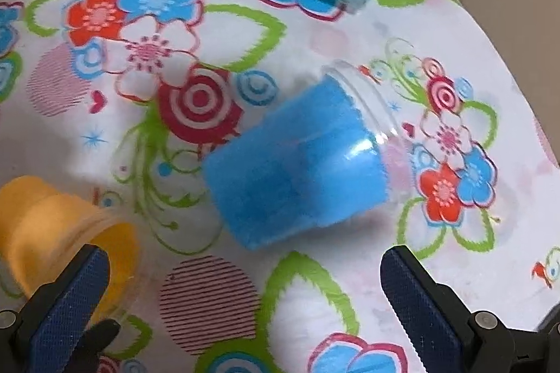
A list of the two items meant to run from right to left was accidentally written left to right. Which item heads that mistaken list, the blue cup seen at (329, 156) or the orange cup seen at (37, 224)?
The orange cup.

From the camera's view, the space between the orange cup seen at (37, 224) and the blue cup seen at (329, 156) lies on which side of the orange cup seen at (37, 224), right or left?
Right.

